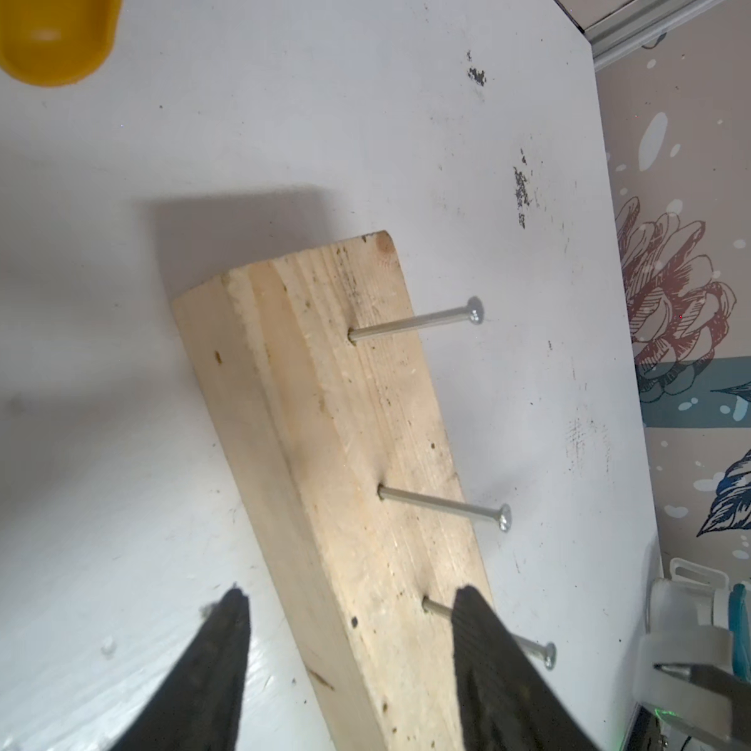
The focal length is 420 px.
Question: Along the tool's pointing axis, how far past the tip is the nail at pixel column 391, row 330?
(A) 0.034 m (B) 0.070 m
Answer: B

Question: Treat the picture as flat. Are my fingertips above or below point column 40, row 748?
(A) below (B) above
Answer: B

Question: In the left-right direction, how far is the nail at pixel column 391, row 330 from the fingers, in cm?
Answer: 1.4 cm right

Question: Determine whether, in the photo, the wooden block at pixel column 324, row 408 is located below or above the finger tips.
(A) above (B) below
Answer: A

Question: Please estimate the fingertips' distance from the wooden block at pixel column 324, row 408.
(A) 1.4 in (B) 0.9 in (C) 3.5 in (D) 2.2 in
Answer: D

